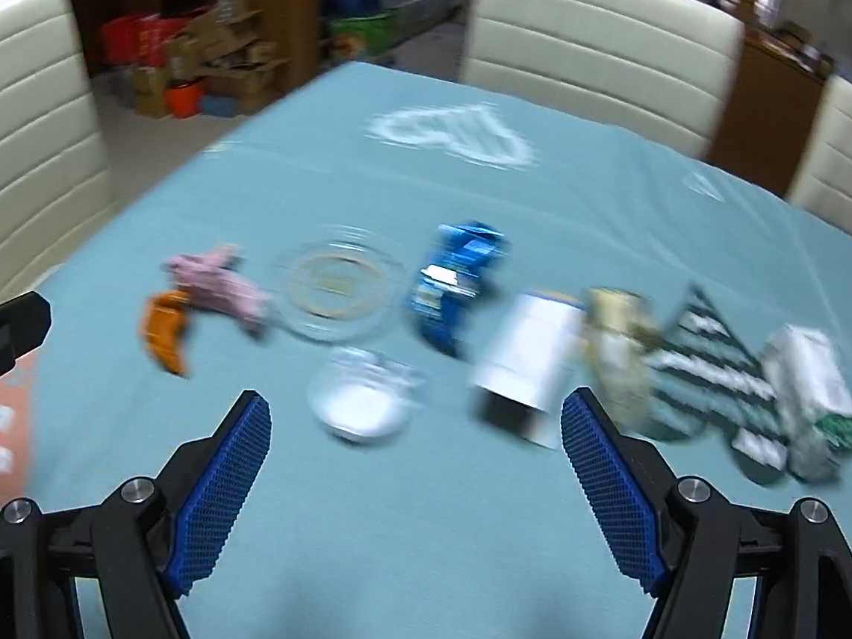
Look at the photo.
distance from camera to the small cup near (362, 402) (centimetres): 22.4
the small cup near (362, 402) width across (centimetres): 5.3
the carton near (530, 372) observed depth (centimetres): 21.6
